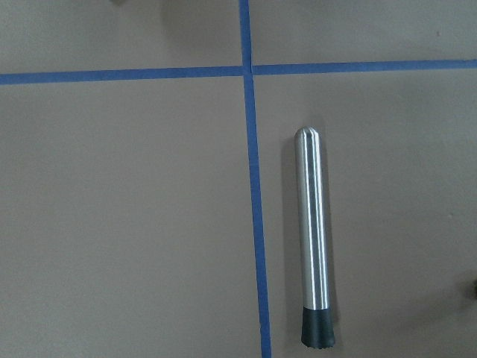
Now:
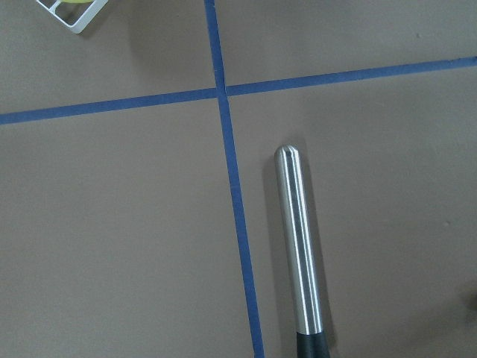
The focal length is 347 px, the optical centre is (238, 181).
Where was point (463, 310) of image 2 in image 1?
[458, 298]
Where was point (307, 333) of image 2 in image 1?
[314, 309]
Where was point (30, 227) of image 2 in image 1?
[49, 188]
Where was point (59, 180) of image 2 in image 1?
[82, 143]
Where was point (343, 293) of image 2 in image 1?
[349, 274]
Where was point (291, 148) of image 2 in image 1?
[311, 129]
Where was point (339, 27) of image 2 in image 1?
[365, 18]
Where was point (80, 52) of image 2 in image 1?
[111, 18]
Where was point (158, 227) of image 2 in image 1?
[176, 198]
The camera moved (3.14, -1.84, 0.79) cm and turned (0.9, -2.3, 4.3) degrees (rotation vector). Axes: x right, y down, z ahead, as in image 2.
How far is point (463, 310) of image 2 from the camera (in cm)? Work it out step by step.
Same point in image 1: (458, 298)
Lens distortion: small
Without the rotation = (458, 298) rotated by (-0.9, 2.3, -4.3) degrees = (488, 289)
Shift in x = 488 − 463 = 25 px
Pixels from centre = 488 − 238 = 250 px
Depth = (focal length × move right − pixels from centre × move ahead) ÷ shift = (347 × 3.14 − 250 × 0.79) ÷ 25 = (1089.58 − 197.5) ÷ 25 = 892.08 ÷ 25 = 35.7 cm
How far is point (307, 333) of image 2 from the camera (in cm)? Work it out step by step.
Same point in image 1: (314, 309)
Lens distortion: small
Without the rotation = (314, 309) rotated by (-0.9, 2.3, -4.3) degrees = (339, 310)
Shift in x = 339 − 307 = 32 px
Pixels from centre = 339 − 238 = 101 px
Depth = (focal length × move right − pixels from centre × move ahead) ÷ shift = (347 × 3.14 − 101 × 0.79) ÷ 32 = (1089.58 − 79.79) ÷ 32 = 1009.79 ÷ 32 = 31.6 cm
